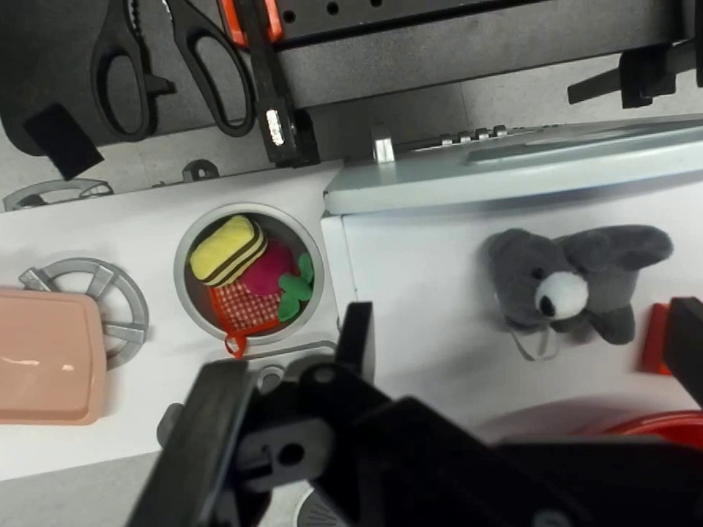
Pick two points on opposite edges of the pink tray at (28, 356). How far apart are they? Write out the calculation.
True span: about 14.3 cm
Opposite edges: (30, 423), (32, 291)
Span in pixels = sqrt((32 - 30)^2 + (423 - 291)^2) = 132 px
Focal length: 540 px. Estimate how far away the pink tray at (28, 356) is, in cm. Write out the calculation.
Distance = focal length * true span / span in pixels = 540 * 14.3 / 132 = 58.5 cm
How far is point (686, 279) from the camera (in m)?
0.239
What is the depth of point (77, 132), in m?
0.318
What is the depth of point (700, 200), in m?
0.230
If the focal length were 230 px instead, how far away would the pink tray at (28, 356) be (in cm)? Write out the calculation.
Distance = focal length * true span / span in pixels = 230 * 14.3 / 132 = 24.9 cm
